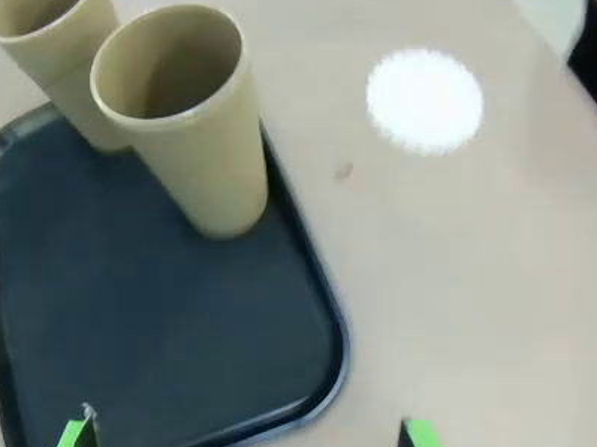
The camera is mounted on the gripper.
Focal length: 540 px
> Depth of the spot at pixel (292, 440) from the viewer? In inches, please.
13.3
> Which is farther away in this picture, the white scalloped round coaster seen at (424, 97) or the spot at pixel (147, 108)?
white scalloped round coaster seen at (424, 97)
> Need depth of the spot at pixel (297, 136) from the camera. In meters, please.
0.434
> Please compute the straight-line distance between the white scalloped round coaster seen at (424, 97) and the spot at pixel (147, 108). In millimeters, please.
230
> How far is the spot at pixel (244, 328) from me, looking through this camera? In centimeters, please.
36.9
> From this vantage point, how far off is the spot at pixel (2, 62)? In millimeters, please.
512
